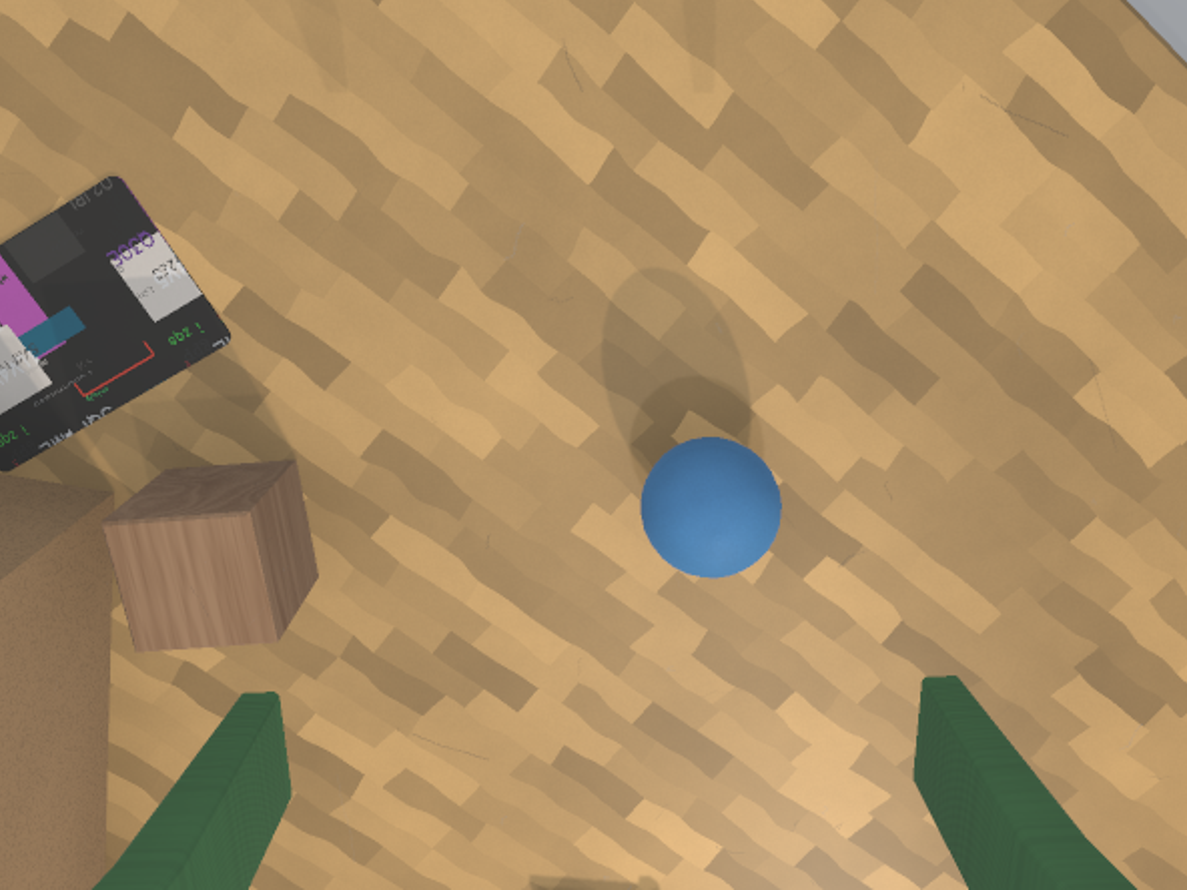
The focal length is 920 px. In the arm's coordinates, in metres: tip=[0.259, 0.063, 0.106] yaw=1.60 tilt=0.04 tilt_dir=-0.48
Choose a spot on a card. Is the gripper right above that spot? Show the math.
Card: at (81, 323)
Going straight down, the gripper lands at: (607, 392)
Error right in the image: about -0.150 m
Error up in the image: about 0.022 m
Image right, in the arm's axes = (cos(yaw), sin(yaw)) = (cos(1.60), sin(1.60)) = (-0.029, 1.000)
Image up, in the arm's axes = (-sin(yaw), cos(yaw)) = (-1.000, -0.029)
Move = error right * image right + error up * image up = -0.150 * (-0.029, 1.000) + 0.022 * (-1.000, -0.029) = (-0.018, -0.151) m
New position = tip + move = (0.259, 0.063) + (-0.018, -0.151) = (0.241, -0.088) m
Distance to move = sqrt((-0.018)^2 + (-0.151)^2) = 0.152 m
Lined up (within 0.02 m)? 0.152 >= 0.02, so no
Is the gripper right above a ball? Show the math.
Ball: at (710, 508)
Going straight down, the gripper lands at: (607, 392)
Error right in the image: about 0.027 m
Error up in the image: about -0.020 m
Image right, in the arm's axes = (cos(yaw), sin(yaw)) = (cos(1.60), sin(1.60)) = (-0.029, 1.000)
Image up, in the arm's axes = (-sin(yaw), cos(yaw)) = (-1.000, -0.029)
Move = error right * image right + error up * image up = 0.027 * (-0.029, 1.000) + (-0.020) * (-1.000, -0.029) = (0.019, 0.028) m
New position = tip + move = (0.259, 0.063) + (0.019, 0.028) = (0.278, 0.091) m
Distance to move = sqrt(0.019^2 + 0.028^2) = 0.034 m
Lined up (within 0.02 m)? 0.034 >= 0.02, so no
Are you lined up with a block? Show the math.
Block: at (213, 556)
Going straight down, the gripper lands at: (607, 392)
Error right in the image: about -0.104 m
Error up in the image: about -0.032 m
Image right, in the arm's axes = (cos(yaw), sin(yaw)) = (cos(1.60), sin(1.60)) = (-0.029, 1.000)
Image up, in the arm's axes = (-sin(yaw), cos(yaw)) = (-1.000, -0.029)
Move = error right * image right + error up * image up = -0.104 * (-0.029, 1.000) + (-0.032) * (-1.000, -0.029) = (0.035, -0.103) m
New position = tip + move = (0.259, 0.063) + (0.035, -0.103) = (0.294, -0.040) m
Distance to move = sqrt(0.035^2 + (-0.103)^2) = 0.109 m
Lined up (within 0.02 m)? 0.109 >= 0.02, so no
